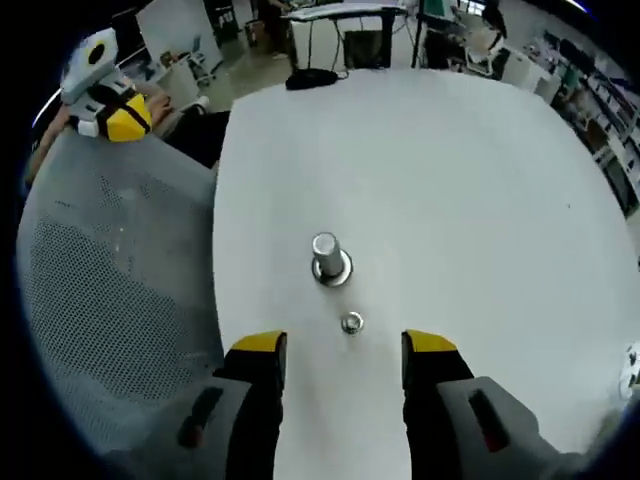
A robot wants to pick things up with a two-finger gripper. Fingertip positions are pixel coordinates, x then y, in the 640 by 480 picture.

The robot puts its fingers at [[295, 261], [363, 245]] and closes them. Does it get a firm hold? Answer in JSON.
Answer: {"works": true}

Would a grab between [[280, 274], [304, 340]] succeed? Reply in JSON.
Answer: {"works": false, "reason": "misses"}

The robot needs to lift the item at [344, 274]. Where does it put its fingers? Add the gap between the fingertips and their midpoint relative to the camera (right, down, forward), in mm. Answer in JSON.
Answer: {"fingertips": [[320, 225], [337, 295]], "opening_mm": 63, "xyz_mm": [-5, 16, 171]}

